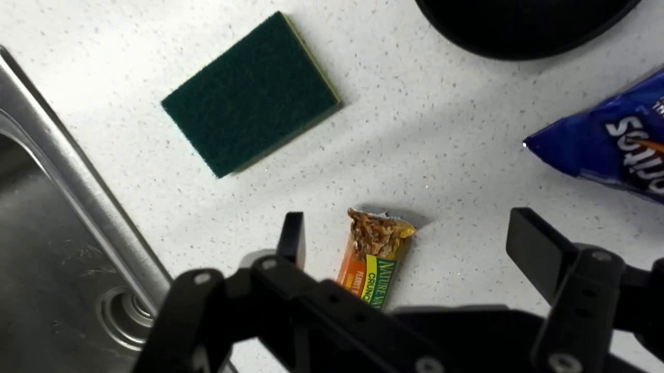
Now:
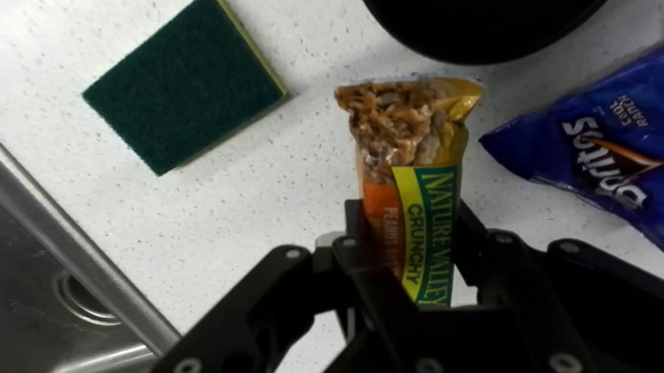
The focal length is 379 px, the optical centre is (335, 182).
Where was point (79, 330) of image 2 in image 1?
[115, 355]
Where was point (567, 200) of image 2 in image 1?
[616, 208]
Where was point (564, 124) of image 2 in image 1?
[608, 125]
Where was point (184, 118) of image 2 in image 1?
[247, 123]
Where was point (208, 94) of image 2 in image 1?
[271, 100]
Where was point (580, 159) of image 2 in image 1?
[626, 161]
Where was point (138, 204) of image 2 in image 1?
[195, 209]
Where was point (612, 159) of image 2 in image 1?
[659, 160]
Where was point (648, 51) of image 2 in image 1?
out of view
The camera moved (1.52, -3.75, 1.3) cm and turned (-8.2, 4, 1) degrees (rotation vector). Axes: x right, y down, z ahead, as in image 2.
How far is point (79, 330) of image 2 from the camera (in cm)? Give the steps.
In image 1: (115, 355)
Lens distortion: small
With the camera's turn undone = (115, 355) rotated by (8.2, -4, -1) degrees = (94, 303)
Shift in y = 303 - 330 = -27 px
Pixels from centre = 303 - 182 = 121 px
Depth = (focal length * move down - pixels from centre * move ahead) / shift = (379 * (-3.75) - 121 * 1.3) / (-27) = (-1421.25 - 157.3) / (-27) = -1578.55 / (-27) = 58.5 cm
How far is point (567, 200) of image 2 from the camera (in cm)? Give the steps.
In image 1: (616, 208)
Lens distortion: small
With the camera's turn undone = (616, 208) rotated by (8.2, -4, -1) degrees = (577, 149)
Shift in y = 149 - 200 = -51 px
Pixels from centre = 149 - 182 = -33 px
Depth = (focal length * move down - pixels from centre * move ahead) / shift = (379 * (-3.75) - (-33) * 1.3) / (-51) = (-1421.25 - (-42.9)) / (-51) = -1378.35 / (-51) = 27.0 cm
